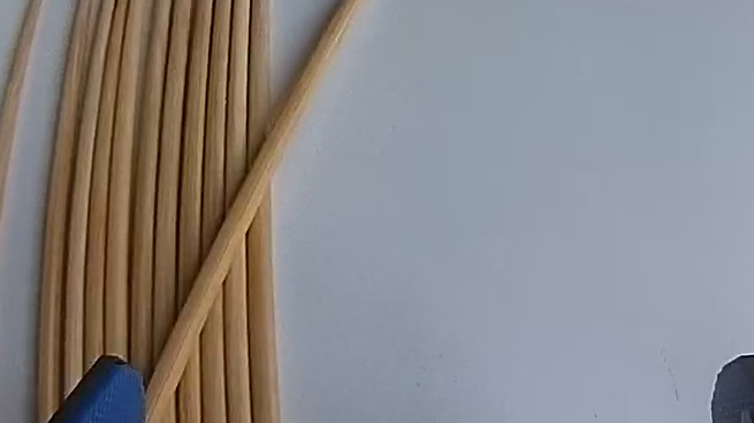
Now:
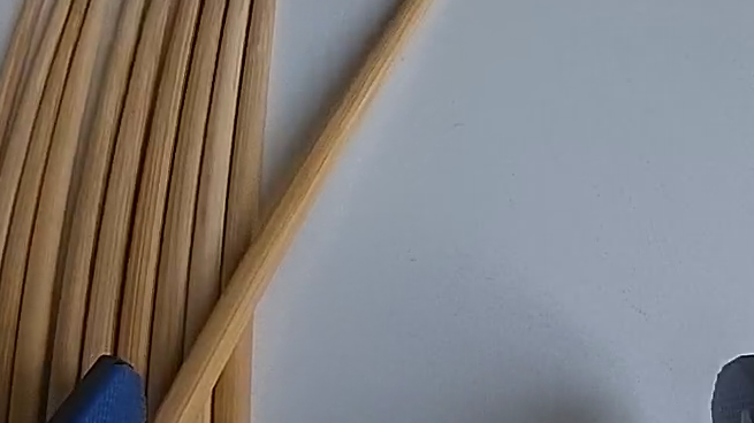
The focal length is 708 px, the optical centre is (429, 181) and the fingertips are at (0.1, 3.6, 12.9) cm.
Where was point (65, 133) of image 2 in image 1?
[124, 110]
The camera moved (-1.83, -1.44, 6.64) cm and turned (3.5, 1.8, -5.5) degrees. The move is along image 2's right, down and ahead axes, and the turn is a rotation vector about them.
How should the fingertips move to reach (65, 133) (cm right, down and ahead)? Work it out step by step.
Same point in image 1: (124, 110)
Lens distortion: too large to triangulate
Depth by eye ~ 16.1 cm
Right of the camera ~ -9.2 cm
Down from the camera ~ -1.2 cm
From the fingertips = (right, down, depth) - fingertips = (-9.2, -1.2, 16.1) - (0.1, 3.6, 12.9) = (-9.3, -4.8, 3.2) cm
Would the fingertips close on that exact spot? no
